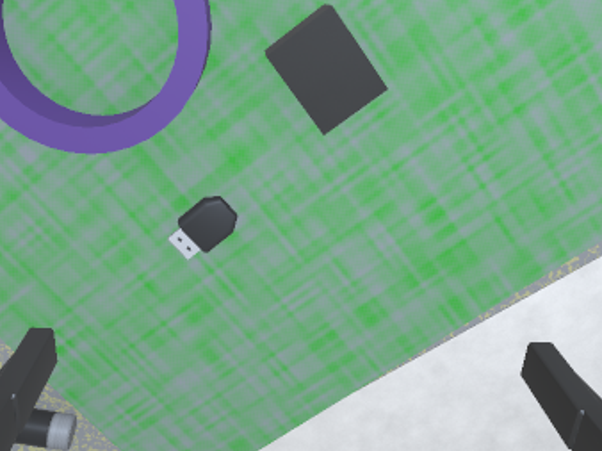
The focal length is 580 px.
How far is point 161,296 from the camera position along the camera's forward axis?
0.282 metres

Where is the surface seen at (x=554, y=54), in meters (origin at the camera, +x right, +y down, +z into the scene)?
(0.107, -0.073, 0.253)

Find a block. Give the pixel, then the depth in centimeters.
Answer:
(325, 68), 22.2 centimeters

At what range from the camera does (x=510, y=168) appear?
0.889 ft

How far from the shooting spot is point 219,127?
0.253 meters

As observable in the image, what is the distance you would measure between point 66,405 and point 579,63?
0.300 m

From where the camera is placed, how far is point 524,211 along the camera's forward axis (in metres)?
0.280

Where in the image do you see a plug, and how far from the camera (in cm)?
(203, 227), 26.0 cm

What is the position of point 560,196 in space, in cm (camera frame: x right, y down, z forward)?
(11.9, -1.3, 27.8)

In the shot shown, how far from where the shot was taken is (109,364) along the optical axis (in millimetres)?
295

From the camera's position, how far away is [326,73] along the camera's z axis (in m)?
0.223

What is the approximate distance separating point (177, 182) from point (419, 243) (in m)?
0.118

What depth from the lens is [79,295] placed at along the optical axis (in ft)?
0.913

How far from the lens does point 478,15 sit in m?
0.244

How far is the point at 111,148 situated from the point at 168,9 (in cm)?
6.2
